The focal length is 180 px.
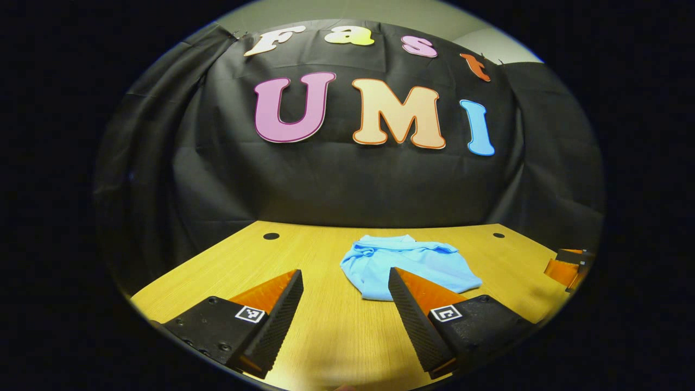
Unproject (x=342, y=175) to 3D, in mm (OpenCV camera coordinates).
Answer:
(-14, -90, 587)

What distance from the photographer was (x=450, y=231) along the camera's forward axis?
59.9 centimetres

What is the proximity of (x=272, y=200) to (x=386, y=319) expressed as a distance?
587mm

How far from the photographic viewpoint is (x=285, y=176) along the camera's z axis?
0.59 metres

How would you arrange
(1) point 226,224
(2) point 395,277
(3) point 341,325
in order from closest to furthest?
(2) point 395,277 → (3) point 341,325 → (1) point 226,224

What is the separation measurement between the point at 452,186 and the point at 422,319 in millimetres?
634

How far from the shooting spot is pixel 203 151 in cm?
54.0

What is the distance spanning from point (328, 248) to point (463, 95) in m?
0.85

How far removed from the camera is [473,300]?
2.56 inches

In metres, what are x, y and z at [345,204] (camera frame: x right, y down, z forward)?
(-0.005, 0.022, 0.619)

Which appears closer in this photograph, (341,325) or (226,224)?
(341,325)

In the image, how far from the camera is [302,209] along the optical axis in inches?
25.13

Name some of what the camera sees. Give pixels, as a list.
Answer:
- small light-blue cloth shirt (412, 266)

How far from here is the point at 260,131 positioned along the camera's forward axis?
0.54 meters

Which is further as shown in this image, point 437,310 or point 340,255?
point 340,255

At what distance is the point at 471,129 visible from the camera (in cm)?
51.0

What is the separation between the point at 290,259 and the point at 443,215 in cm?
57.4

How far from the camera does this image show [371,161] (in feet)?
1.87
